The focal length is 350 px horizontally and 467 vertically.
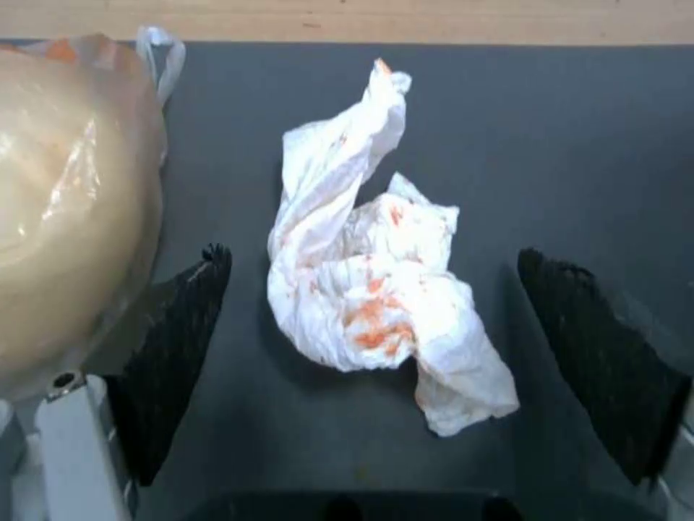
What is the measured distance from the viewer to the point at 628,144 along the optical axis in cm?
14.7

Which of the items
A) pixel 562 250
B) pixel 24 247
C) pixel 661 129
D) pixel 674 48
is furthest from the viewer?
pixel 674 48

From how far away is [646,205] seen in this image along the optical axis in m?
0.132

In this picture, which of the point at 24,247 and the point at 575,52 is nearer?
the point at 24,247

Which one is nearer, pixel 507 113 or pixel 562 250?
pixel 562 250

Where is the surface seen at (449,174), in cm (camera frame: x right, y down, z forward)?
(4.2, -2.6, 14.3)

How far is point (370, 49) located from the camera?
0.184 metres

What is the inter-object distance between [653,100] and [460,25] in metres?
0.097

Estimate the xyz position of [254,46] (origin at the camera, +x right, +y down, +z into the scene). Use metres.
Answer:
(-0.049, -0.084, 0.184)

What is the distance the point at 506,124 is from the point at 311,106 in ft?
0.288

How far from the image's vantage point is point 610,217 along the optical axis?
131 mm

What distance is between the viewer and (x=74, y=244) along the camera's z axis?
89 mm

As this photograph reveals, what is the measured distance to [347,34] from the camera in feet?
0.642

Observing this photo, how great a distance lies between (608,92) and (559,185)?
0.059m

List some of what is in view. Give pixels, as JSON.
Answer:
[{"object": "tissue", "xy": [383, 275]}]

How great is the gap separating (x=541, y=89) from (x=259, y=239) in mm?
141

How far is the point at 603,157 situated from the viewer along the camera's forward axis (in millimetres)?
144

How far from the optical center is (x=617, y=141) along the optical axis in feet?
0.487
